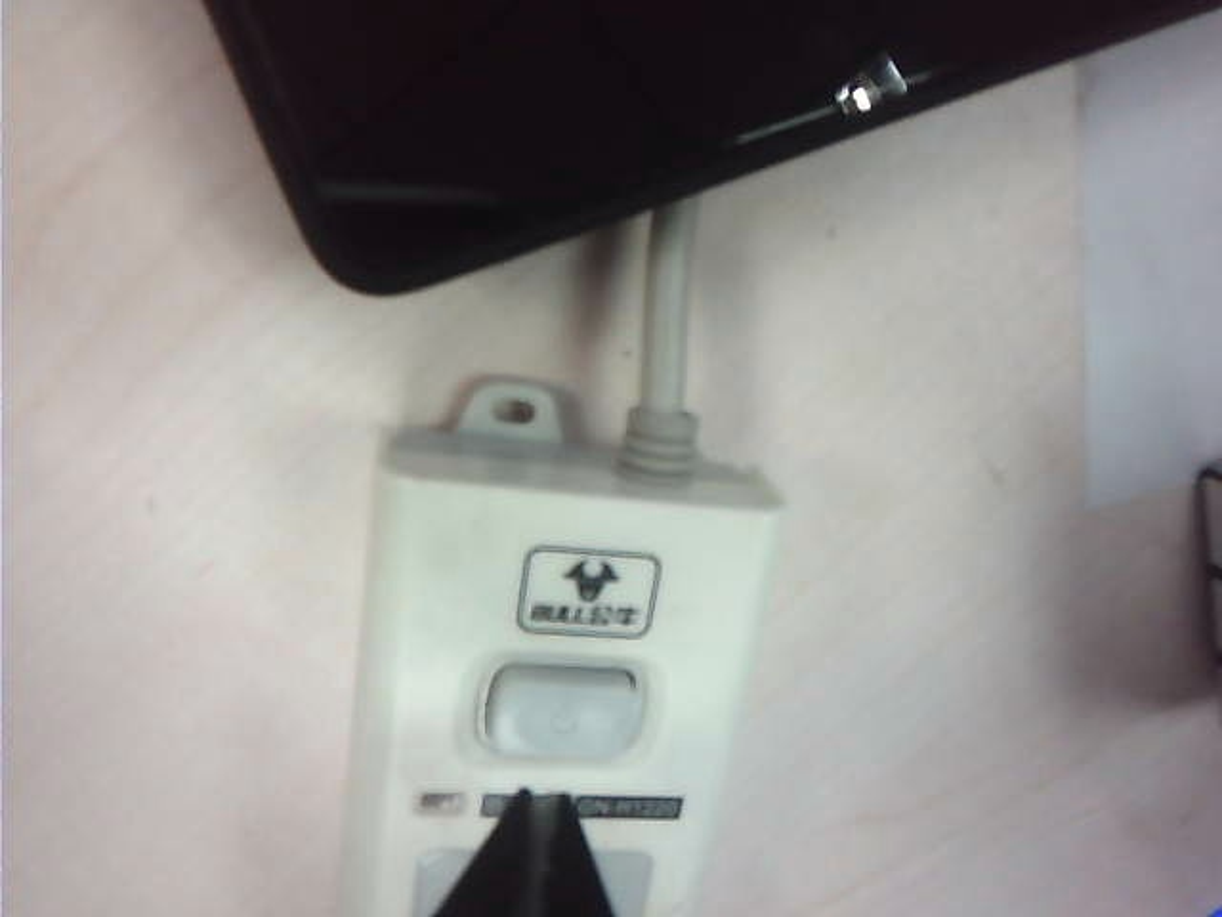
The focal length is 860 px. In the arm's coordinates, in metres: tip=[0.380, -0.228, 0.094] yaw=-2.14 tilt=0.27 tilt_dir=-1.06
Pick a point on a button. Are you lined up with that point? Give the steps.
Button: at (562, 703)
Spot straight below the gripper: (536, 684)
Error right in the image ~ 0.004 m
Error up in the image ~ -0.002 m
Image right, in the arm's axes = (cos(yaw), sin(yaw)) = (cos(-2.14), sin(-2.14)) = (-0.539, -0.842)
Image up, in the arm's axes = (-sin(yaw), cos(yaw)) = (0.842, -0.539)
Move = error right * image right + error up * image up = 0.004 * (-0.539, -0.842) + (-0.002) * (0.842, -0.539) = (-0.004, -0.002) m
Goal = tip + move = (0.380, -0.228) + (-0.004, -0.002) = (0.376, -0.230) m
Distance to move = sqrt((-0.004)**2 + (-0.002)**2) = 0.004 m
Lined up (within 0.02 m)? 0.004 < 0.02, so yes
